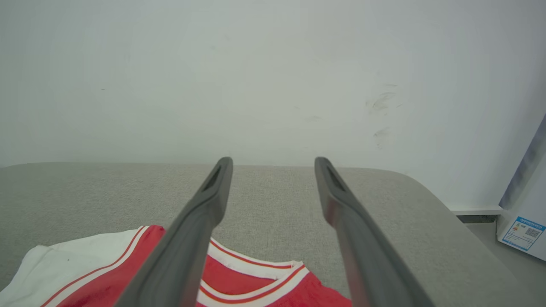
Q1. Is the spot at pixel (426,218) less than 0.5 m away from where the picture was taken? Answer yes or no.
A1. Yes.

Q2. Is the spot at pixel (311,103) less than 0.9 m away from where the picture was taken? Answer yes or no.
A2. Yes.

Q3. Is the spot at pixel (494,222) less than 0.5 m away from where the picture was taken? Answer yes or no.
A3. No.

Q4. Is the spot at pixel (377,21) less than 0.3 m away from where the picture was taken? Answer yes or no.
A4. No.

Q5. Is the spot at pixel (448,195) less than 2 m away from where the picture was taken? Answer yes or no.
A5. Yes.

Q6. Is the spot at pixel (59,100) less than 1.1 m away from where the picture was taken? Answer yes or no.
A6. Yes.

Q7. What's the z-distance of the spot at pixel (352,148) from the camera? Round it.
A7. Around 0.66 m.

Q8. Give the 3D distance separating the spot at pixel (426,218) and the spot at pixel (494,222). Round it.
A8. Around 0.76 m.

